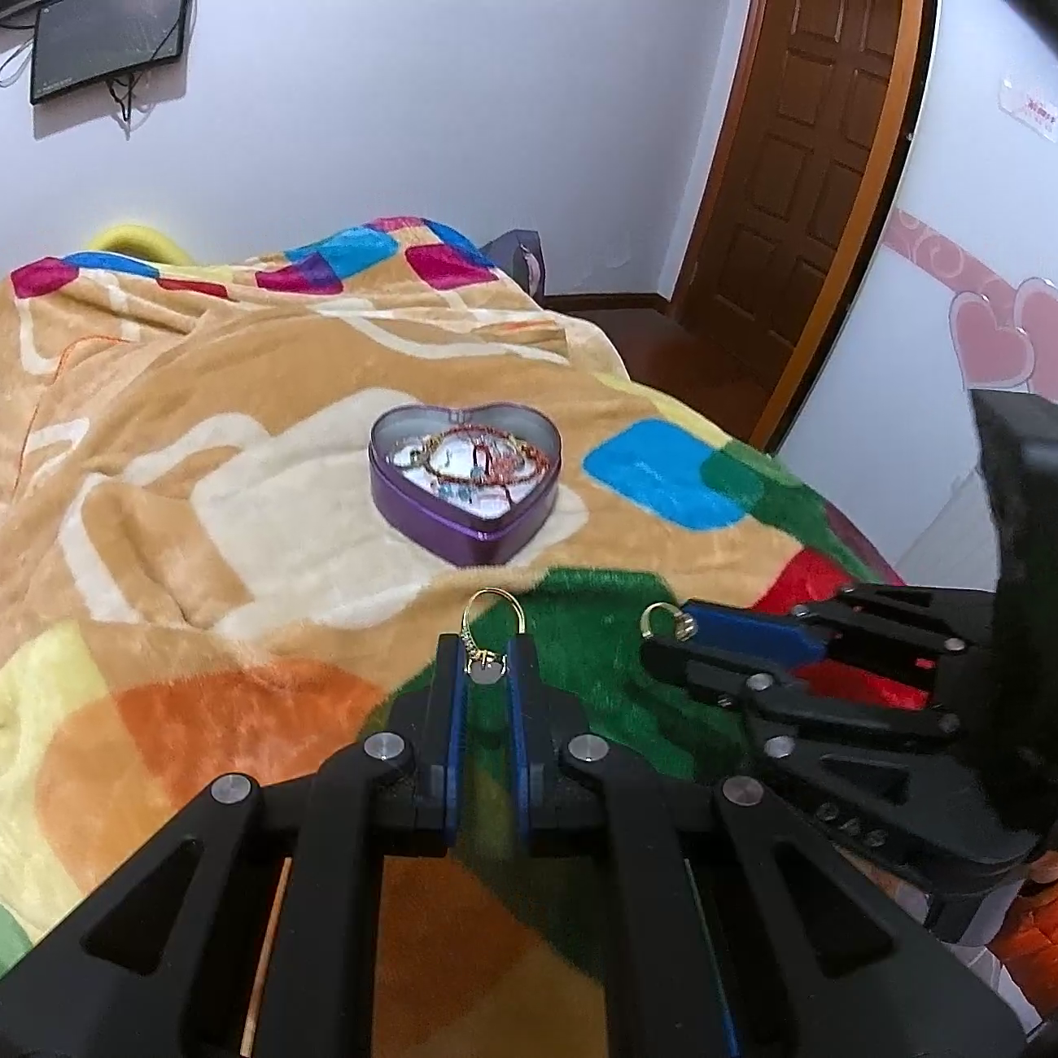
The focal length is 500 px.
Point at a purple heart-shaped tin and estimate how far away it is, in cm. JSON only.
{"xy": [463, 534], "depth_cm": 22.1}
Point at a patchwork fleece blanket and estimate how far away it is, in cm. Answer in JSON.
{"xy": [173, 589], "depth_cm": 19.7}
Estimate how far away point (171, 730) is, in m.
0.132
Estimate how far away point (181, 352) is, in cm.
28.7
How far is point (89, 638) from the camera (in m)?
0.136
